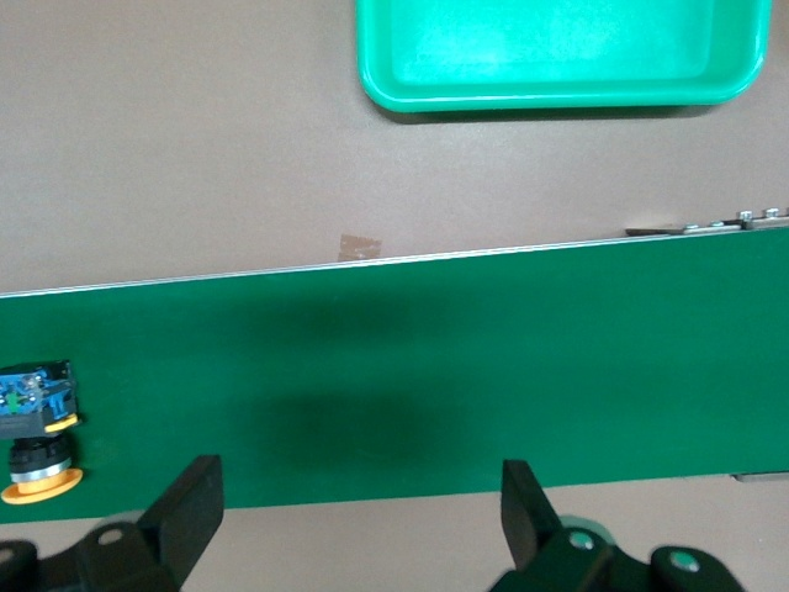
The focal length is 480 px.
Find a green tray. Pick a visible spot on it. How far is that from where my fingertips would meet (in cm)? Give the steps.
Where the fingertips would meet: pixel (366, 471), depth ≈ 16.4 cm
Green tray: pixel (432, 54), depth ≈ 32.0 cm
Ahead = object depth - fingertip depth = 32.0 - 16.4 = 15.6 cm
Right of the fingertips ≈ 3.4 cm
Down from the fingertips ≈ -22.3 cm
Distance = √(ahead² + right² + down²) = √(15.6² + 3.4² + (-22.3)²) = 27.4 cm
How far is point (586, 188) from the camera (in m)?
0.332
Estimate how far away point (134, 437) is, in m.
0.297
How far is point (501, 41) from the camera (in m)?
0.317
